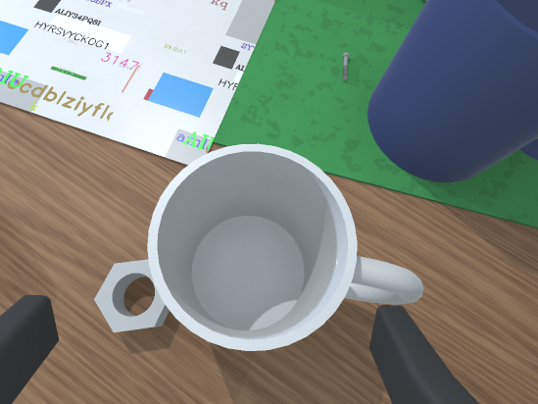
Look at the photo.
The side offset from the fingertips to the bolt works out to 7.3 cm right.
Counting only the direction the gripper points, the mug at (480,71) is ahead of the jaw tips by 6.3 cm.
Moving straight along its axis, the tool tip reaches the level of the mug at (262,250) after 8.4 cm.
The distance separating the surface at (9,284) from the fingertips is 14.2 cm.
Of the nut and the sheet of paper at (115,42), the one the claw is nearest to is the nut.
